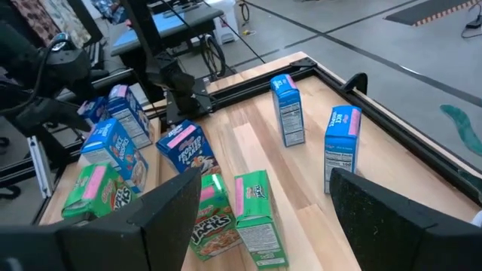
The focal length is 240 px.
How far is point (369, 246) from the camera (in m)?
0.08
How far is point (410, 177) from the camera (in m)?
0.38
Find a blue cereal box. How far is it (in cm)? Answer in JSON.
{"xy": [342, 132], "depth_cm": 31.6}
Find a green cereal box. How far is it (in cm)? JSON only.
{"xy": [254, 199], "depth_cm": 26.9}
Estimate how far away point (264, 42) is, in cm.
350.7
